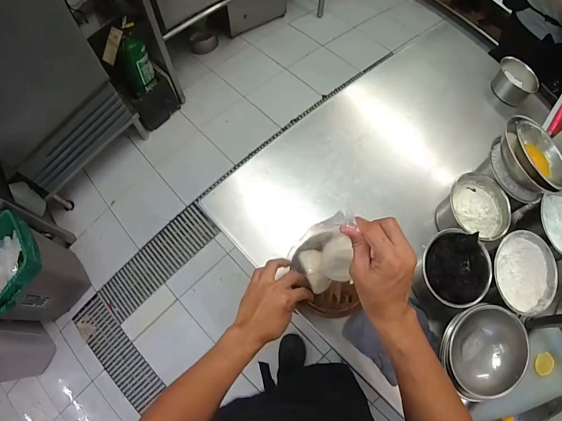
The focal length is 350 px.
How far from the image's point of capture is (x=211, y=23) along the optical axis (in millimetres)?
1819

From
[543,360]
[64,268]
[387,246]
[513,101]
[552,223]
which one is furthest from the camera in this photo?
[64,268]

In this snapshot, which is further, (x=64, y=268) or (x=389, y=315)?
(x=64, y=268)

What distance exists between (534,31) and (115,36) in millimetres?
1707

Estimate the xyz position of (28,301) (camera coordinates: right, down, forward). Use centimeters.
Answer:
(-107.5, 34.6, 114.4)

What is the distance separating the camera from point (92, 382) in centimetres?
132.5

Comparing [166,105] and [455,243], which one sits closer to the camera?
[455,243]

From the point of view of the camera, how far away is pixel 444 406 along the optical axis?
1.096 feet

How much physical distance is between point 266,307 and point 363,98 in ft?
1.76

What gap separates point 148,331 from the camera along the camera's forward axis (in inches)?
55.81

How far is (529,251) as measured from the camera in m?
0.55

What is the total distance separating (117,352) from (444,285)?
1455 mm

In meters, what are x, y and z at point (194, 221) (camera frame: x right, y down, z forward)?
(-0.411, 0.047, 1.618)

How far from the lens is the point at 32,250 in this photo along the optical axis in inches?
39.79

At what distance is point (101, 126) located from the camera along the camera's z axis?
4.584 feet

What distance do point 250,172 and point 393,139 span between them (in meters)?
0.32

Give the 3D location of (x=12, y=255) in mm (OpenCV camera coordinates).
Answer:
(-1000, 133, 999)

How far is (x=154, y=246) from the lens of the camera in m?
1.56

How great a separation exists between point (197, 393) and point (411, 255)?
30.7 centimetres

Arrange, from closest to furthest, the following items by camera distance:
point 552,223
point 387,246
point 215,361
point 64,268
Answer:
point 387,246 < point 215,361 < point 552,223 < point 64,268

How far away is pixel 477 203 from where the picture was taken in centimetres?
58.3

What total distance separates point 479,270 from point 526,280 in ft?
0.39
